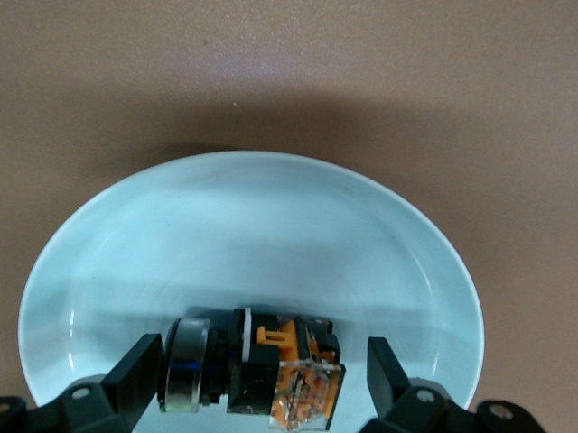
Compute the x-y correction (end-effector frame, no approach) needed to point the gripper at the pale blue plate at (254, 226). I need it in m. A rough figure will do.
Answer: Move 0.00 metres left and 0.06 metres up to align with the pale blue plate at (254, 226).
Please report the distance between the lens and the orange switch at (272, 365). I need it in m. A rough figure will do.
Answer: Estimated at 0.12 metres.
